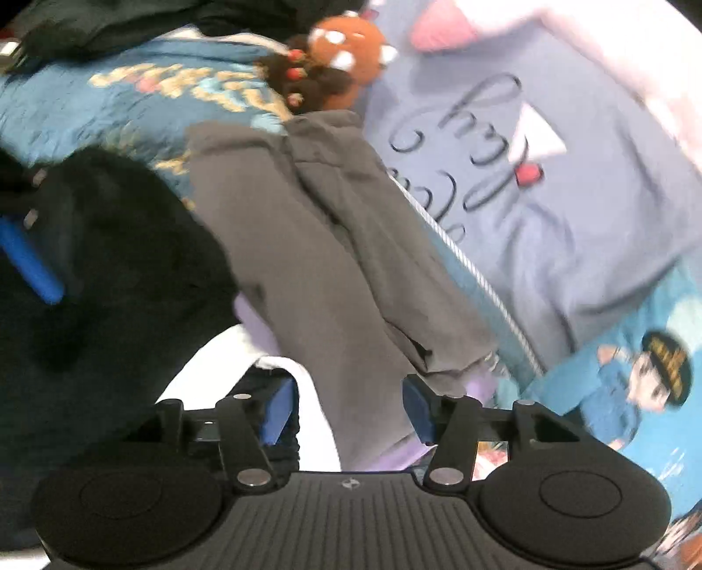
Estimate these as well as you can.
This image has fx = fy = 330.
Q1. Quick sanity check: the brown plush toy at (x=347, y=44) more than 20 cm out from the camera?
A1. Yes.

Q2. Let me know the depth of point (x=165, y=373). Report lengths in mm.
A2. Roughly 143 mm from the viewpoint.

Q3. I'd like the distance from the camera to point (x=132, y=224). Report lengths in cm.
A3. Somewhere near 18.9 cm.

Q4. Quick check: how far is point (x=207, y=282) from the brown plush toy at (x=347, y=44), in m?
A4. Close to 0.491 m.

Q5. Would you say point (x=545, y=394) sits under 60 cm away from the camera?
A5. Yes.

